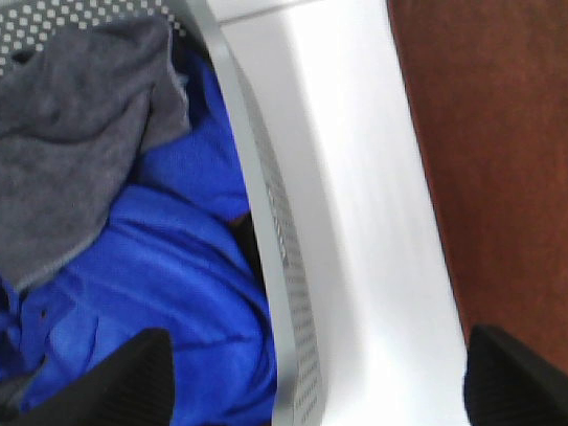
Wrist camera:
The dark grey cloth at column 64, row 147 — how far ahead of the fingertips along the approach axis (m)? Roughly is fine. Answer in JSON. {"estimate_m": 0.27}
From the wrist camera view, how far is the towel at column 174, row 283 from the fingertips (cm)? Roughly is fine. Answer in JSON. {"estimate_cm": 23}
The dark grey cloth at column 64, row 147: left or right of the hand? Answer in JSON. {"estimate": "left"}
